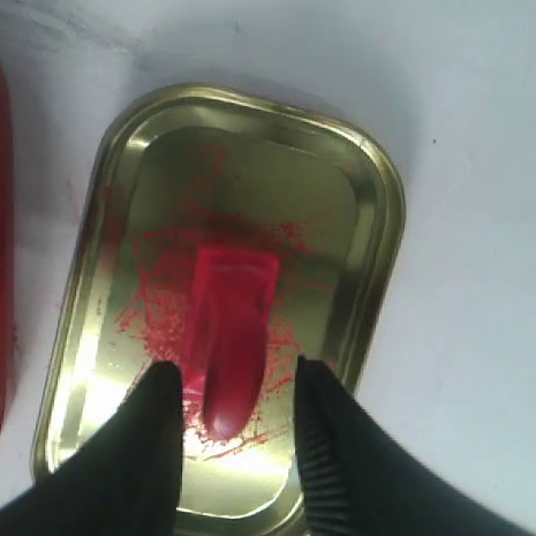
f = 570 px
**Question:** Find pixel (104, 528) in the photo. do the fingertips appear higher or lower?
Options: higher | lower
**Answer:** higher

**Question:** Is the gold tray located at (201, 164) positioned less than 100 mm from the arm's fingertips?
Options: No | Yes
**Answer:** Yes

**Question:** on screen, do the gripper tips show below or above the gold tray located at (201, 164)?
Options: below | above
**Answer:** below

